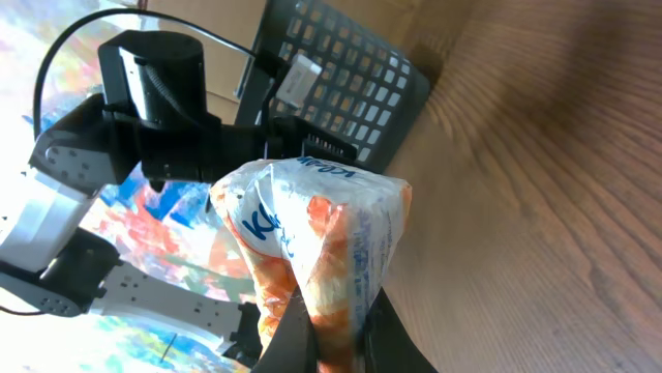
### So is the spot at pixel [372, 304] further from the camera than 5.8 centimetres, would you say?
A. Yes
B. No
A

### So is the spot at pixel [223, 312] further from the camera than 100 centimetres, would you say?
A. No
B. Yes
A

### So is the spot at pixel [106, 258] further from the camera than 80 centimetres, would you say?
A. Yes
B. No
B

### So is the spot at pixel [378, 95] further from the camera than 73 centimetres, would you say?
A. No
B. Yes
A

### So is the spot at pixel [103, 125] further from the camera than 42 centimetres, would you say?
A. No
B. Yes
A

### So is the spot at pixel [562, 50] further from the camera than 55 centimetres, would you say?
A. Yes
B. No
B

